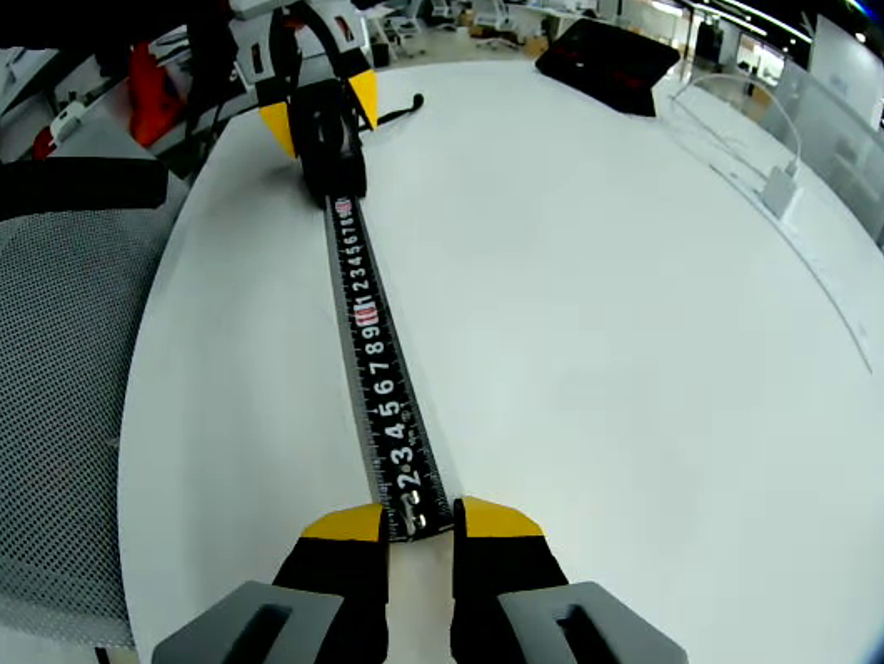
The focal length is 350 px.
The breadth of the tape measure located at 394,437 is about one inch.
